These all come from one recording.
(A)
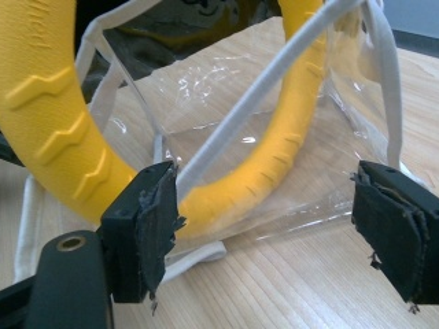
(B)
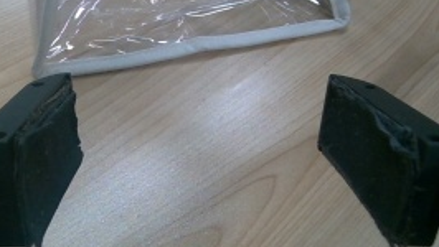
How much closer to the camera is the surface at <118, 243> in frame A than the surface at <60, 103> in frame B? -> 0.021m
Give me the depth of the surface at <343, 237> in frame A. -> 0.251m
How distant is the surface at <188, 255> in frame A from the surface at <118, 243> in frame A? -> 0.202m
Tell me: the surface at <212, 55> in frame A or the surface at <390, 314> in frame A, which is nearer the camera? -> the surface at <390, 314> in frame A
